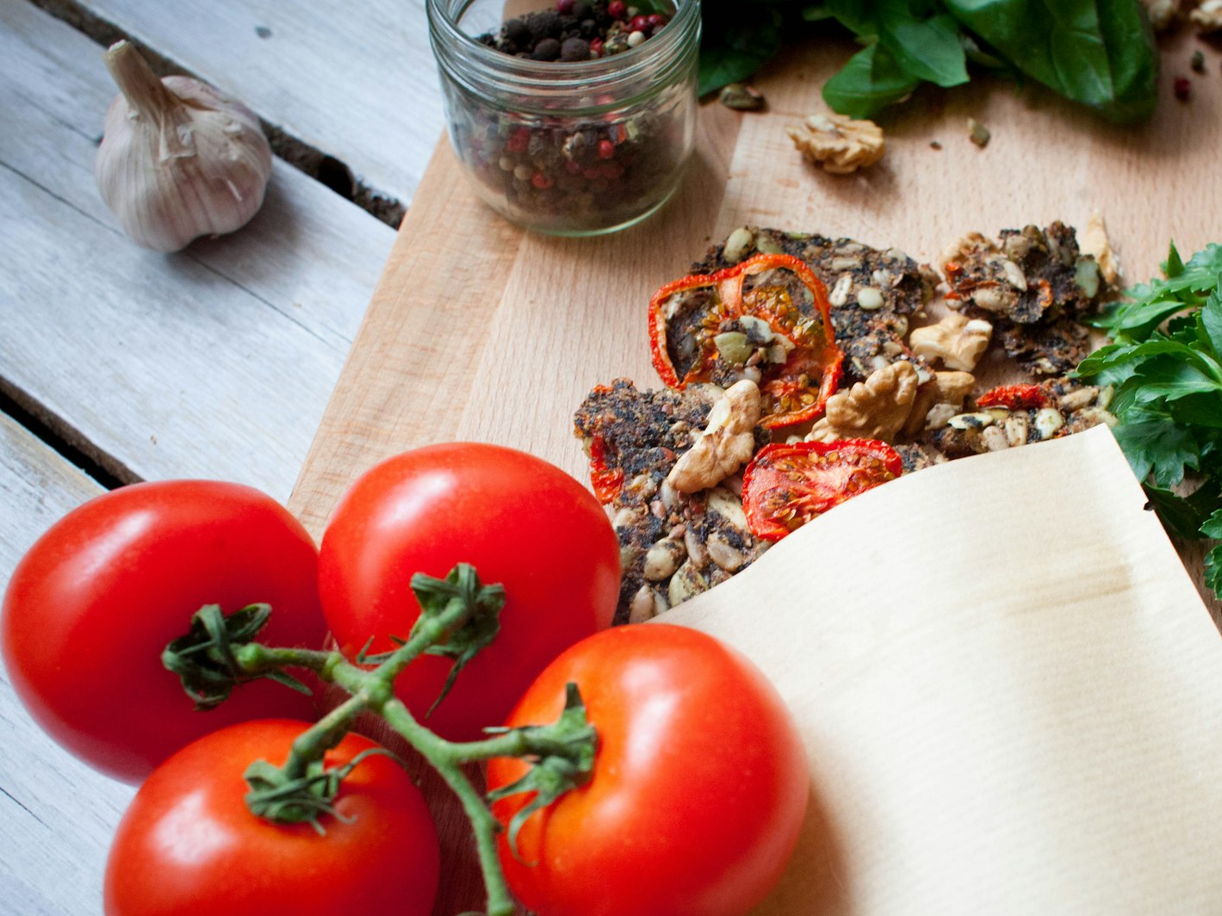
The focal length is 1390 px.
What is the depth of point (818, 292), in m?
0.36
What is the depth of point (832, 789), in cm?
29.1
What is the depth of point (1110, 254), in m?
0.38
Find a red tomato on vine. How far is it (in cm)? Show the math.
Pixel: (268, 886)
Endpoints: (102, 900), (433, 872)
Span in the image = √((433 - 102)² + (900 - 872)²) = 332 px
Physical span ≈ 6.1 cm
Distance = focal length × physical span / span in the image = 1390 × 6.1 / 332 = 25.5 cm
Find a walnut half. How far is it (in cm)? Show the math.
Pixel: (719, 442)
Endpoints: (683, 493), (757, 385)
Span in the image = √((757 - 683)² + (493 - 385)²) = 131 px
Physical span ≈ 3.2 cm
Distance = focal length × physical span / span in the image = 1390 × 3.2 / 131 = 34.0 cm
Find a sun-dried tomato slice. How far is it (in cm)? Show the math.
Pixel: (750, 335)
Endpoints: (650, 306), (841, 362)
Span in the image = √((841 - 650)² + (362 - 306)²) = 199 px
Physical span ≈ 5.1 cm
Distance = focal length × physical span / span in the image = 1390 × 5.1 / 199 = 35.6 cm
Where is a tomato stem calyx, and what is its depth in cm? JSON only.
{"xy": [373, 690], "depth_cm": 24.5}
